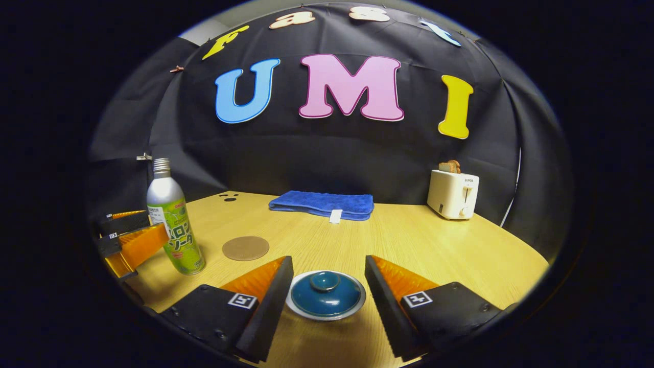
**Work out how far the teacup seen at (x=325, y=295) is from the camera's viewpoint. Answer in centimetres.**
The depth of the teacup seen at (x=325, y=295) is 10.9 centimetres.

**depth from camera for point (x=252, y=187)
Answer in centimetres.**
The distance between the lens and point (x=252, y=187) is 71.5 centimetres.

**At what distance from the camera does point (x=287, y=270) appear? Answer in centimetres.**
Looking through the camera, point (x=287, y=270) is about 12.4 centimetres away.

